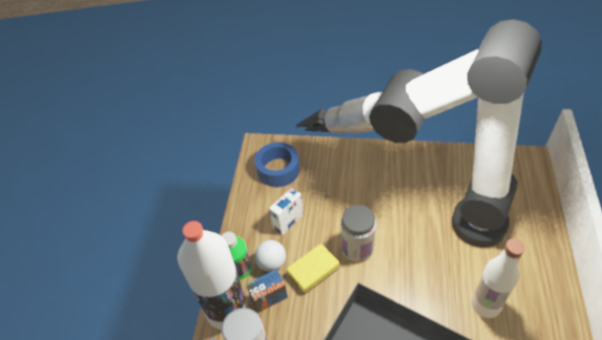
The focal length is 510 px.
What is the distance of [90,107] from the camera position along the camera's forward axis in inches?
103.90

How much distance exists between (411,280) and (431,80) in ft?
1.451

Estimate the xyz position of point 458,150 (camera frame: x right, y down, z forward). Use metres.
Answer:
(0.402, -0.049, 1.298)

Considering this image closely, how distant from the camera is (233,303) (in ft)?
3.201

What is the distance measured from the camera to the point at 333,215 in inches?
47.16

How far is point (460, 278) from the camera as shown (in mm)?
1075

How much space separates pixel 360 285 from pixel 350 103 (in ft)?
1.205

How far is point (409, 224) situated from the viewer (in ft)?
3.837

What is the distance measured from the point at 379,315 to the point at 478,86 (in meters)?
0.496

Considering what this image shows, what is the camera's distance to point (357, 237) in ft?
3.396

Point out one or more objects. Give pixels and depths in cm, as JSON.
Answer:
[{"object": "box", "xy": [286, 211], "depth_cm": 112.6}, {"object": "jar", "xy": [357, 233], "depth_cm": 102.7}, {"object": "bottle", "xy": [210, 273], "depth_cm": 86.0}]

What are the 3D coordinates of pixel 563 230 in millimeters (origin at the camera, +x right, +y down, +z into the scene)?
(587, 135, 1132)

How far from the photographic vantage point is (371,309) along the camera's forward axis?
104.3cm

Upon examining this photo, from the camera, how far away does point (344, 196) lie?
4.036 feet
